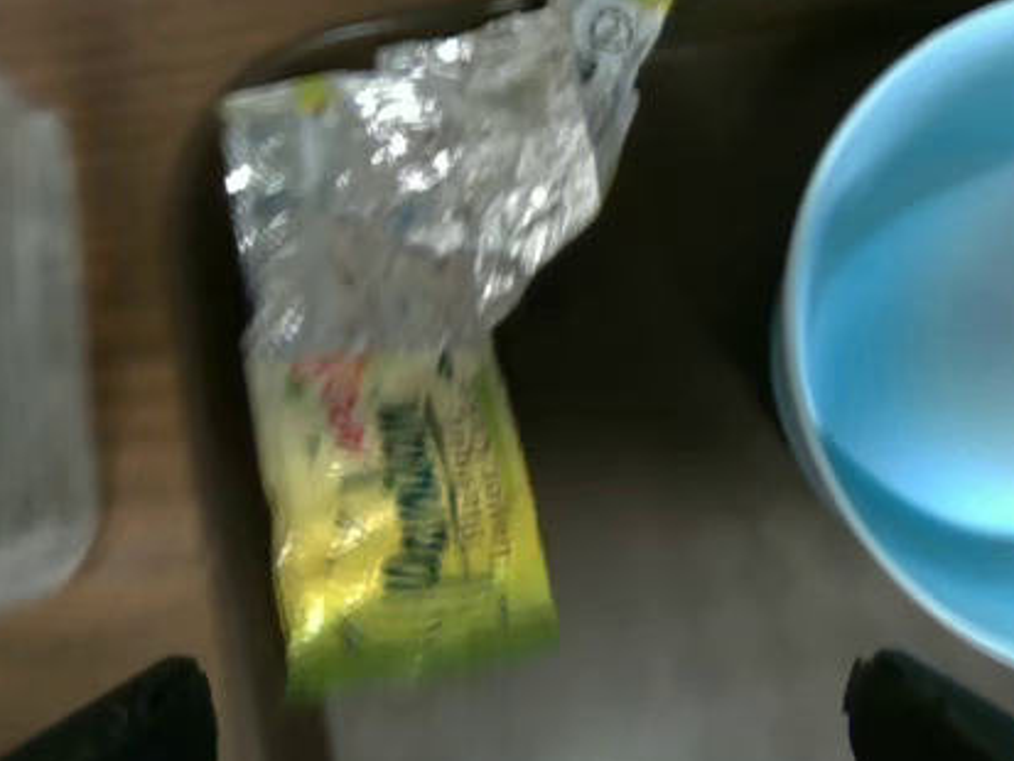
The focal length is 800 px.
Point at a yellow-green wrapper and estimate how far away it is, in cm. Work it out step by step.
Pixel: (408, 543)
Endpoints: (382, 354), (426, 672)
Size in the image = √((426 − 382)² + (672 − 354)²) = 321 px
Actual size ≈ 6.7 cm
Distance = focal length × actual size ÷ size in the image = 800 × 6.7 ÷ 321 = 16.7 cm
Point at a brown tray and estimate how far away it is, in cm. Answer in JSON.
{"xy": [654, 742], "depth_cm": 17.7}
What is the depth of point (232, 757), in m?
0.176
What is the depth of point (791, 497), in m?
0.180
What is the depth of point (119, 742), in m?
0.074
